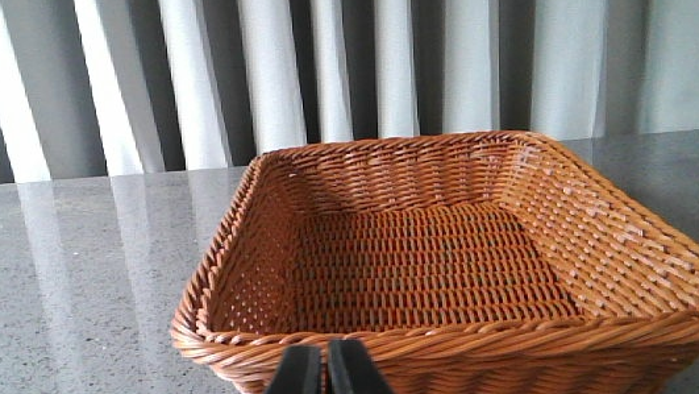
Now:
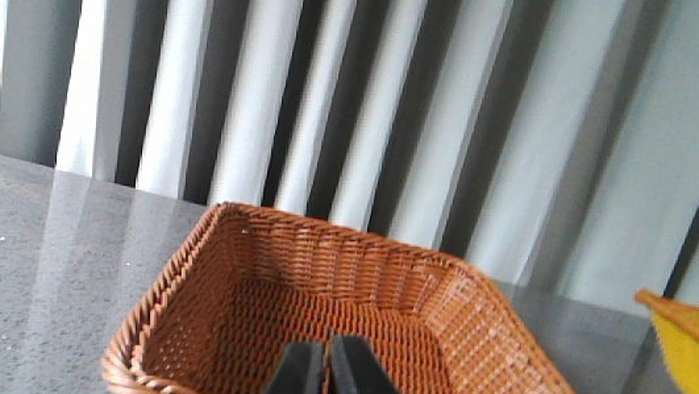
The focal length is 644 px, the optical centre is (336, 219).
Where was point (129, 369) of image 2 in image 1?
[196, 332]
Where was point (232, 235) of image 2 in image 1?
[280, 182]
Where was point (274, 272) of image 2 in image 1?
[333, 204]
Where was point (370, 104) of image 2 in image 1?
[381, 7]
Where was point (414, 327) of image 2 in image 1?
[488, 212]
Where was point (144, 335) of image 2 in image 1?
[205, 298]
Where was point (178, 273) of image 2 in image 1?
[229, 233]
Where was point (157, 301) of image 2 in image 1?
[213, 263]
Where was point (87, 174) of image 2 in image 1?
[138, 171]
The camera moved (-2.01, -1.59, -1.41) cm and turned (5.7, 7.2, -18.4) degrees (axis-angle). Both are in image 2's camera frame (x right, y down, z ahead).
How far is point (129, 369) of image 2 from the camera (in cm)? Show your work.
Match in image 1: (196, 332)
Lens distortion: small
Without the rotation = (196, 332) rotated by (-5.7, -7.2, 18.4) degrees = (65, 337)
Parallax in x = 65 - 129 = -64 px
Pixels from centre = 65 - 336 = -271 px
Depth = (focal length · move right - pixels from centre · move ahead) / parallax = (644 · (-2.01) - (-271) · (-1.41)) / (-64) = (-1294.44 - 382.11) / (-64) = -1676.55 / (-64) = 26.2 cm
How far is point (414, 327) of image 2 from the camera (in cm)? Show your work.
Match in image 1: (488, 212)
Lens distortion: small
Without the rotation = (488, 212) rotated by (-5.7, -7.2, 18.4) degrees = (391, 310)
Parallax in x = 391 - 414 = -23 px
Pixels from centre = 391 - 336 = 55 px
Depth = (focal length · move right - pixels from centre · move ahead) / parallax = (644 · (-2.01) - 55 · (-1.41)) / (-23) = (-1294.44 - (-77.55)) / (-23) = -1216.89 / (-23) = 52.9 cm
